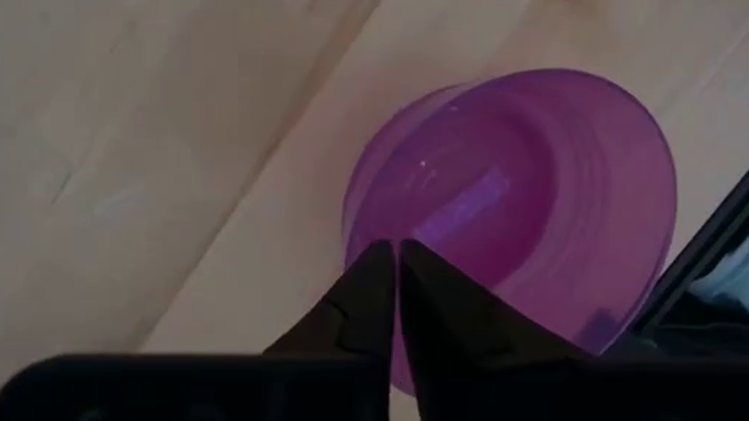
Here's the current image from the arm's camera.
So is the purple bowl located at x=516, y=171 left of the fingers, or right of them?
In the photo, the purple bowl located at x=516, y=171 is found to the right of the gripper.
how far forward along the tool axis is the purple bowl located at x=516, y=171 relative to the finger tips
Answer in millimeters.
The along-axis distance from the fingertips to the purple bowl located at x=516, y=171 works out to 75 mm.
